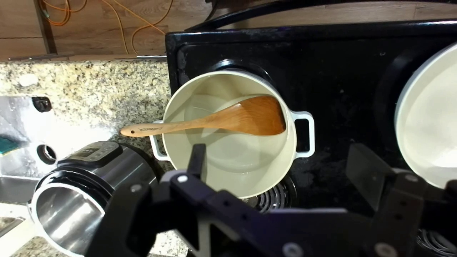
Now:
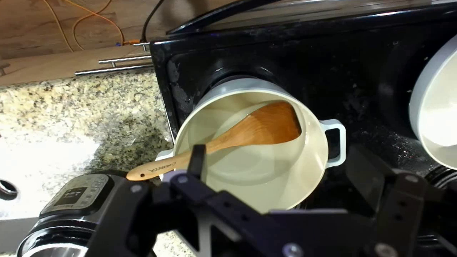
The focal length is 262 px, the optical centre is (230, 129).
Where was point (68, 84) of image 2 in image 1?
[104, 64]
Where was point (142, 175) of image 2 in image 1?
[132, 131]
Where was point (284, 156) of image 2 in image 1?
[268, 150]
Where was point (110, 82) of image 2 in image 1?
[135, 67]
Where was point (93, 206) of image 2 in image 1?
[99, 162]
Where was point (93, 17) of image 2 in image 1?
[149, 28]
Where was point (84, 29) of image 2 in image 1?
[140, 37]
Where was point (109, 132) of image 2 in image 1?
[128, 110]
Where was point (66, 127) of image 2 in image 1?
[97, 100]
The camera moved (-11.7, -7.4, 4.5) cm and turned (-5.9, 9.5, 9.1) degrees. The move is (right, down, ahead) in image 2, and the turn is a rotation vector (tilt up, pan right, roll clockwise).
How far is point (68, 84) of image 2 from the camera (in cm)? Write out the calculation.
In image 1: (104, 64)
Lens distortion: small
Without the rotation = (104, 64) rotated by (5.9, -9.5, -9.1) degrees = (28, 54)
Parallax in x = 28 - 68 = -40 px
Pixels from centre = 28 - 230 = -202 px
Depth = (focal length · move right - pixels from centre · move ahead) / parallax = (262 · (-11.7) - (-202) · 4.5) / (-40) = (-3065.4 - (-909)) / (-40) = -2156.4 / (-40) = 53.9 cm
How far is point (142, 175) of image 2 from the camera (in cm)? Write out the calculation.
In image 1: (132, 131)
Lens distortion: small
Without the rotation = (132, 131) rotated by (5.9, -9.5, -9.1) degrees = (78, 124)
Parallax in x = 78 - 142 = -64 px
Pixels from centre = 78 - 230 = -152 px
Depth = (focal length · move right - pixels from centre · move ahead) / parallax = (262 · (-11.7) - (-152) · 4.5) / (-64) = (-3065.4 - (-684)) / (-64) = -2381.4 / (-64) = 37.2 cm
